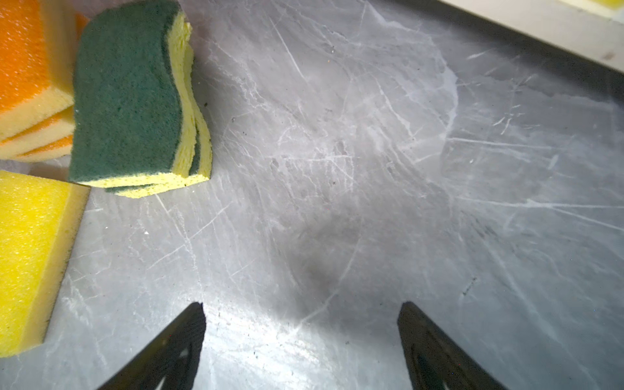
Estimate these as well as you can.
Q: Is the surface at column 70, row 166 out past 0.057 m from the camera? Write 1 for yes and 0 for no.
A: 1
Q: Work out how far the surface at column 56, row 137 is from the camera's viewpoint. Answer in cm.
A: Looking through the camera, the surface at column 56, row 137 is about 16.6 cm away.
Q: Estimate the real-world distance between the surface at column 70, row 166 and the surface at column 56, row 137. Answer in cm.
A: The segment joining the surface at column 70, row 166 and the surface at column 56, row 137 has a length of 6.4 cm.
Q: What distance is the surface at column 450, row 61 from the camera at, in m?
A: Measured from the camera, the surface at column 450, row 61 is 0.163 m away.
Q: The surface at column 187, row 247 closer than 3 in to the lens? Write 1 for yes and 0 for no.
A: 0
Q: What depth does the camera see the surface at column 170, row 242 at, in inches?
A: The estimated depth of the surface at column 170, row 242 from the camera is 6.5 in.
